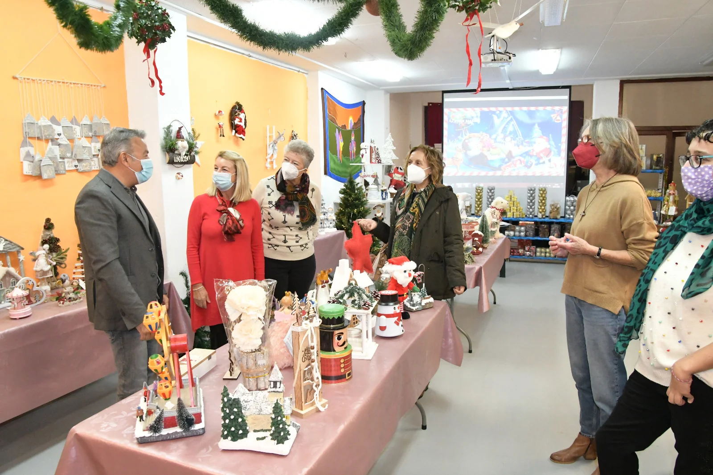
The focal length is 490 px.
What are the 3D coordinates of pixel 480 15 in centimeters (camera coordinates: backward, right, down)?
(-438, 112, -200)

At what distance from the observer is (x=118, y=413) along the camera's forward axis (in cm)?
142

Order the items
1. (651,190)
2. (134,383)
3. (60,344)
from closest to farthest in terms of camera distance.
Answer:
(134,383) < (60,344) < (651,190)

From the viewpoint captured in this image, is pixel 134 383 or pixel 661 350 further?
pixel 134 383

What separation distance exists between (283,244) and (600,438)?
1892 millimetres

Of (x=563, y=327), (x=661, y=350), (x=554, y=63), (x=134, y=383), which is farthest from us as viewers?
(x=554, y=63)

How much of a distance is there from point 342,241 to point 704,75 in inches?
256

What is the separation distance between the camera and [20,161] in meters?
3.09

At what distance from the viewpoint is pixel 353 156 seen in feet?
26.3

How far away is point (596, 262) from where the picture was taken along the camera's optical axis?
6.62 ft

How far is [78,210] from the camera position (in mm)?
1889

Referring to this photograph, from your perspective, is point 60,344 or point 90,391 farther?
point 90,391

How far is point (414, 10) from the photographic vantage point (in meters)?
4.03

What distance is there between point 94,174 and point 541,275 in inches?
217

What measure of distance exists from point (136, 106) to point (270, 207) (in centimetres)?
170

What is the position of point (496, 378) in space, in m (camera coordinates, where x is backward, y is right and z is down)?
(-3.39, 0.98, 0.99)

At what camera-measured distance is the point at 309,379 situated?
1394 millimetres

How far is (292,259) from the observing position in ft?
9.56

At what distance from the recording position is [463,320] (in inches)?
185

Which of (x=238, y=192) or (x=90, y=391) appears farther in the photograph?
(x=90, y=391)

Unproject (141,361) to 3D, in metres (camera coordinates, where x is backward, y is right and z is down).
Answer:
(-2.06, -0.92, 0.53)

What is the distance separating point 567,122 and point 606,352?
6.45 metres

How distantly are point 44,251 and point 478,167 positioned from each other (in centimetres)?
661
